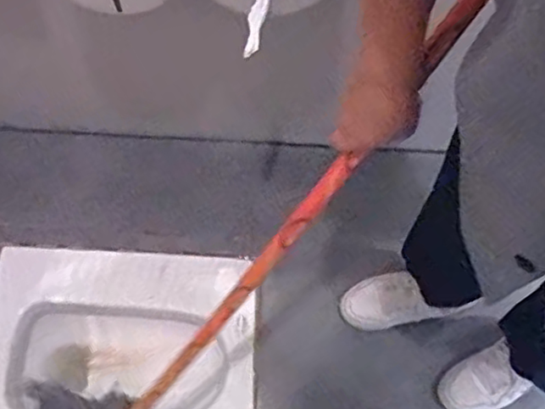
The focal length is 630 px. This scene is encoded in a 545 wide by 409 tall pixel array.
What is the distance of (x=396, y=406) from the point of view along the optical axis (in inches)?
44.82

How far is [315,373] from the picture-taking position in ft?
3.810

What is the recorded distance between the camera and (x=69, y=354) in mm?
1215

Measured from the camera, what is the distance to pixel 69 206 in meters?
1.250

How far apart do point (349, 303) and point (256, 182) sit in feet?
1.000

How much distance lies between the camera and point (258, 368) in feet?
3.789

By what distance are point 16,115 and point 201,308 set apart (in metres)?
0.512

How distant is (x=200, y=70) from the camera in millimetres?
1316

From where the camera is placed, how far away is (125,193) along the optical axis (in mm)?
1273

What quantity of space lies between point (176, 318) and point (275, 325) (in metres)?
0.187

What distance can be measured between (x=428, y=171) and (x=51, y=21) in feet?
2.431

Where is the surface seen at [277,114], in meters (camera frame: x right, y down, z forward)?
(0.010, -0.189, 1.332)

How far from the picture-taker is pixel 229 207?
4.160 ft

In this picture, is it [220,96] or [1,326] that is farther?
[220,96]

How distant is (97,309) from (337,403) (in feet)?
1.557

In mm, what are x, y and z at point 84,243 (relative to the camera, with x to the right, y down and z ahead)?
(-363, 76, 1204)

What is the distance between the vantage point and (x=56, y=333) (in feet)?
3.947

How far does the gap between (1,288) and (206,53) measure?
0.618 meters

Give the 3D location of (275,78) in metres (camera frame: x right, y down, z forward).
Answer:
(0.005, -0.269, 1.339)

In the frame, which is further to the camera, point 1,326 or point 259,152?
point 259,152

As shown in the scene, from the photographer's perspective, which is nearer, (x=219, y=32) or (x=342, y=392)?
(x=342, y=392)
